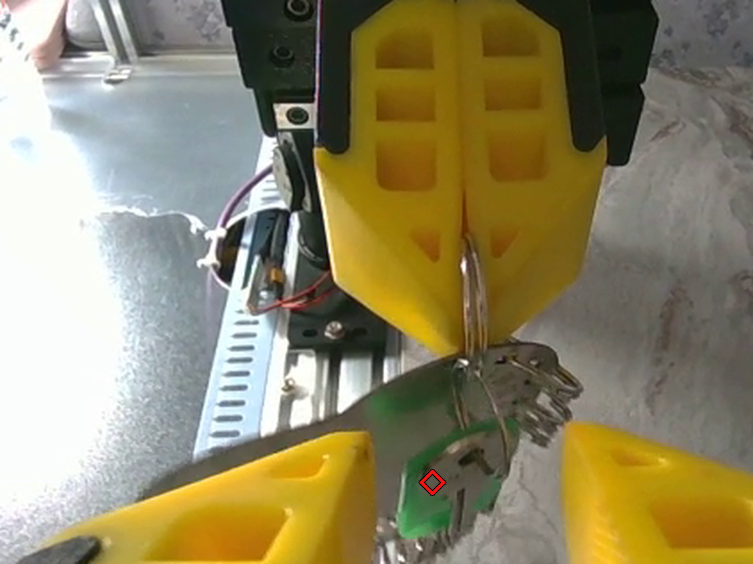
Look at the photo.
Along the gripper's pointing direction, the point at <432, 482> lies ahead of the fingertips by 0.6 inches.
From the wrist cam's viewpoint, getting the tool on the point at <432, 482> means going down.
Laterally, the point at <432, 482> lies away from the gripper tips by 0.2 inches to the left.
